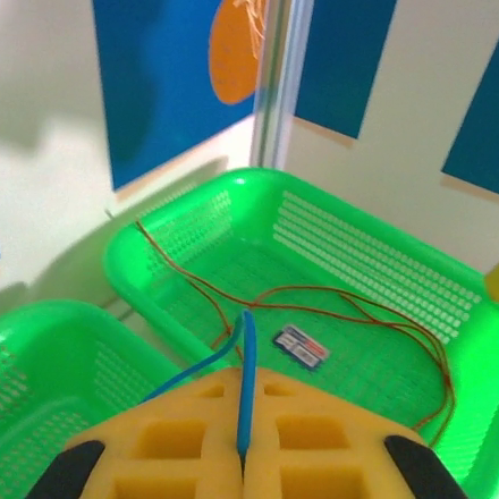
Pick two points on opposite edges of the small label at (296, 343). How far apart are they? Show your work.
True size ~ 5.2 cm
Endpoints: (280, 331), (321, 362)
Size in pixels = sqrt((321 - 280)**2 + (362 - 331)**2) = 51 px
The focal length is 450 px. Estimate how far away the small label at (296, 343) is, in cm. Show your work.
Distance = focal length * true size / size in pixels = 450 * 5.2 / 51 = 45.9 cm
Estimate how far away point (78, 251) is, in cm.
44.5
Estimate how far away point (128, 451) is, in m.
0.062
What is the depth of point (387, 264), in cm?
48.7
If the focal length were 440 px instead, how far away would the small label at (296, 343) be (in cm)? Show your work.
Distance = focal length * true size / size in pixels = 440 * 5.2 / 51 = 44.9 cm
